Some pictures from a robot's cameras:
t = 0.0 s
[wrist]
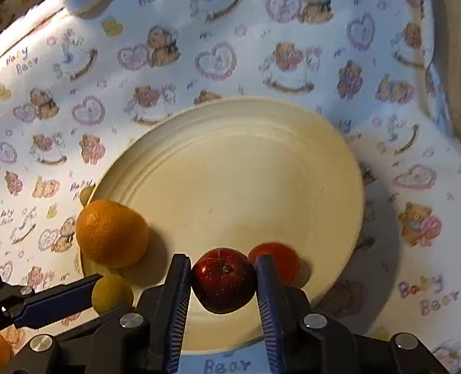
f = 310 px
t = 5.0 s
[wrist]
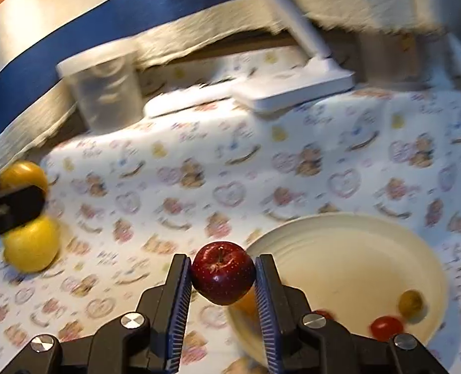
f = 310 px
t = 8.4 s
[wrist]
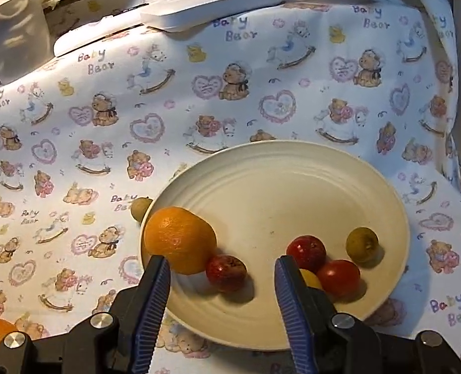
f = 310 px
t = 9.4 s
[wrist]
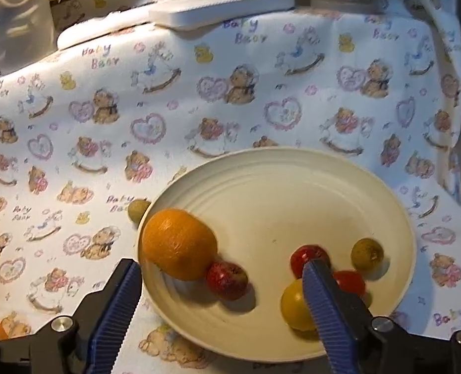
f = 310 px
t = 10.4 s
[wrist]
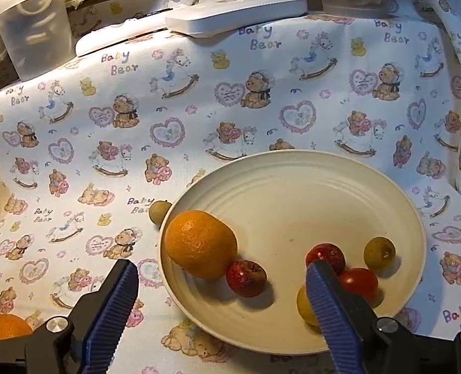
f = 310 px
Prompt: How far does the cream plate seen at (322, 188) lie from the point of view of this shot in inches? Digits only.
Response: 10.3

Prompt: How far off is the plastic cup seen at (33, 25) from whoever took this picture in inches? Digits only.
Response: 9.3

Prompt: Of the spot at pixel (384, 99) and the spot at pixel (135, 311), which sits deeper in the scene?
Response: spot at pixel (384, 99)

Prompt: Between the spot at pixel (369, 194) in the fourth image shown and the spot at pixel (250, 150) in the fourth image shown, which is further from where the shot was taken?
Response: spot at pixel (250, 150) in the fourth image shown

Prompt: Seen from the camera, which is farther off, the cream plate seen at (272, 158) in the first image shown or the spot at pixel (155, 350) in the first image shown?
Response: cream plate seen at (272, 158) in the first image shown

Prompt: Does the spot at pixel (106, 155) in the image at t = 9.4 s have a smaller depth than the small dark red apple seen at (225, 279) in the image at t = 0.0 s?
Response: nope

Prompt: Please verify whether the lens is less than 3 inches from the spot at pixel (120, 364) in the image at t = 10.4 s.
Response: nope

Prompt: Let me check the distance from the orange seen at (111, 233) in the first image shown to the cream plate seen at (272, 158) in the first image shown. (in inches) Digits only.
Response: 4.8

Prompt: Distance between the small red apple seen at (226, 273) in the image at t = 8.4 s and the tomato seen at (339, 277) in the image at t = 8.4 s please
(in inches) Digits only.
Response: 2.7

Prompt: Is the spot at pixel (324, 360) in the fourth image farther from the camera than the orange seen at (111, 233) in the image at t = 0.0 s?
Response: nope

